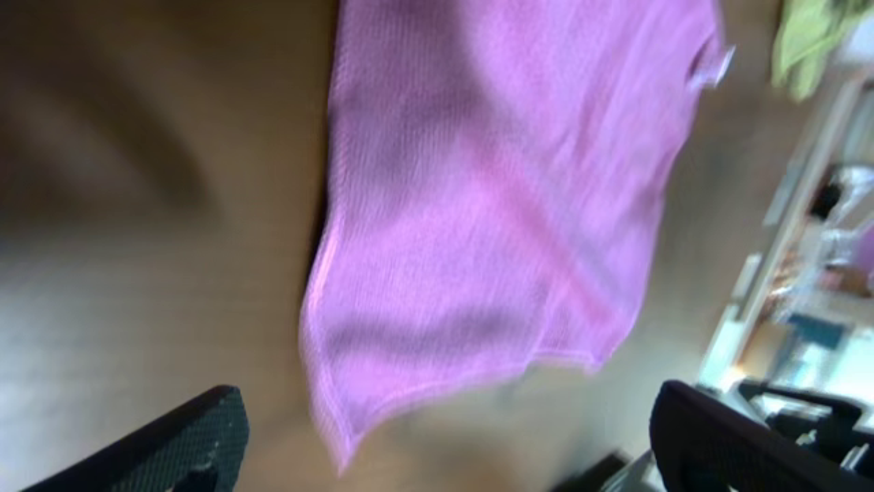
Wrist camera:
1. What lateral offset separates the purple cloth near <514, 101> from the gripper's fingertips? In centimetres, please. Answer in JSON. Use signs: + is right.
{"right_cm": 3}
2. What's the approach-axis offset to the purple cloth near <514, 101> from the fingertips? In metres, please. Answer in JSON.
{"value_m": 0.14}
